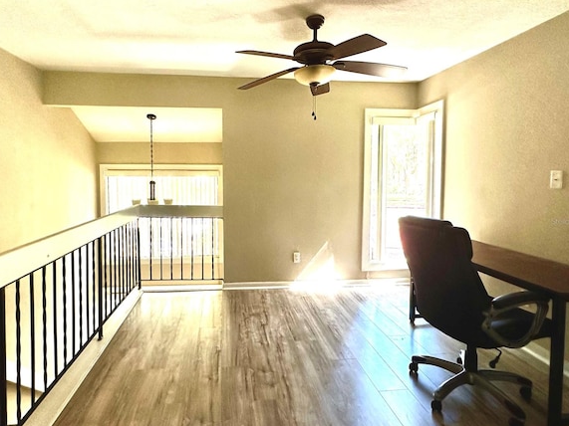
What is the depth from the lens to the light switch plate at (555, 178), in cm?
264.6
